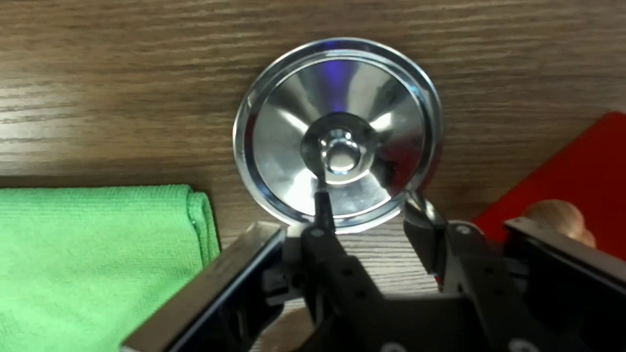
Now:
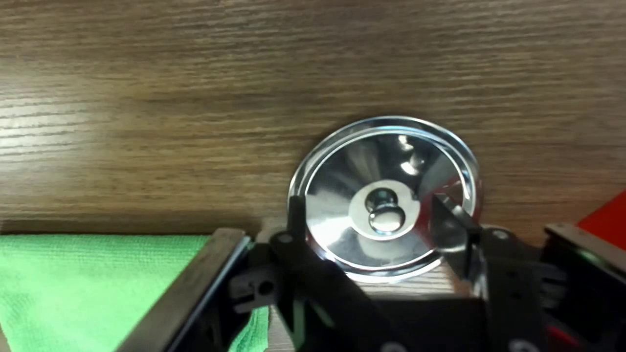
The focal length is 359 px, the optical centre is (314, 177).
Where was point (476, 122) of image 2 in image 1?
[434, 50]
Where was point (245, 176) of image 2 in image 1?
[186, 117]
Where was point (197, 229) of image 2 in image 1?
[137, 180]
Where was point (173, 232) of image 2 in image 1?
[111, 184]
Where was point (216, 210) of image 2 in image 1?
[157, 158]
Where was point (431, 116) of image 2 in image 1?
[385, 42]
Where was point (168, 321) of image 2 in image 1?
on the gripper
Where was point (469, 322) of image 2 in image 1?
on the gripper
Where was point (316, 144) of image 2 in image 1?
[259, 74]
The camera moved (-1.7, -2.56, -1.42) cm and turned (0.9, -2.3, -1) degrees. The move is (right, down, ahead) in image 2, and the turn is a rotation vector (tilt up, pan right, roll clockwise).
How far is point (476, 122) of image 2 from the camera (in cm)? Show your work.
Same point in image 1: (434, 50)
Lens distortion: small
Without the rotation = (434, 50) rotated by (-0.9, 2.3, 1) degrees = (452, 57)
Disparity in y = 57 − 122 = -65 px
Pixels from centre = 57 − 177 = -120 px
Depth = (focal length × move down − pixels from centre × move ahead) ÷ disparity = (359 × (-2.56) − (-120) × (-1.42)) ÷ (-65) = (-919.04 − 170.4) ÷ (-65) = -1089.44 ÷ (-65) = 16.8 cm
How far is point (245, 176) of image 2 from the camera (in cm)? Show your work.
Same point in image 1: (186, 117)
Lens distortion: small
Without the rotation = (186, 117) rotated by (-0.9, 2.3, 1) degrees = (203, 121)
Disparity in y = 121 − 176 = -55 px
Pixels from centre = 121 − 177 = -56 px
Depth = (focal length × move down − pixels from centre × move ahead) ÷ disparity = (359 × (-2.56) − (-56) × (-1.42)) ÷ (-55) = (-919.04 − 79.52) ÷ (-55) = -998.56 ÷ (-55) = 18.2 cm
